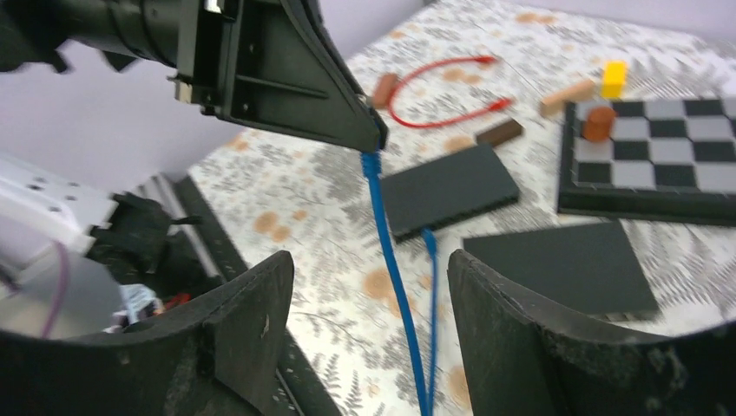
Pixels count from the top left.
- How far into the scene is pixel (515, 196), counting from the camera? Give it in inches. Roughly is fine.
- Roughly 17 in.
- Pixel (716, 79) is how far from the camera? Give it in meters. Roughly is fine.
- That's 0.48 m.
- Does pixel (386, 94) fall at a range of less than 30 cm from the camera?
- Nope
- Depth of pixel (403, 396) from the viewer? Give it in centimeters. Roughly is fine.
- Depth: 35 cm.
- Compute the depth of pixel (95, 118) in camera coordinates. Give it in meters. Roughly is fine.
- Maybe 0.62 m.
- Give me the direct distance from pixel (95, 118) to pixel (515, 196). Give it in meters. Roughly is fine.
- Around 0.67 m.
